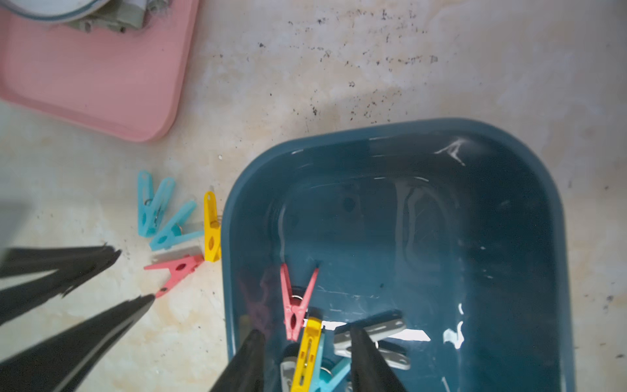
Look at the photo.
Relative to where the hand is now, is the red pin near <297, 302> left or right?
left
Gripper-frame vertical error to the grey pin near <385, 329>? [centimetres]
down: 6.8cm
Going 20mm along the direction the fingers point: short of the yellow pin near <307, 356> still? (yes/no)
yes
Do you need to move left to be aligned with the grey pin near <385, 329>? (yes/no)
no
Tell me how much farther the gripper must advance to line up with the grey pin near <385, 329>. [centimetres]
4.9cm
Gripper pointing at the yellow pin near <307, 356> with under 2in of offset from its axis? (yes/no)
no
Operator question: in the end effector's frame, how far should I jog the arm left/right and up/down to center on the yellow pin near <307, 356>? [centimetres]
left: 0.3cm and down: 9.1cm
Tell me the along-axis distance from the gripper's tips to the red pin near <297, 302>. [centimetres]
6.6cm
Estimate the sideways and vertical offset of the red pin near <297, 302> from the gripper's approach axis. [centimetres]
left: 1.2cm and down: 6.2cm
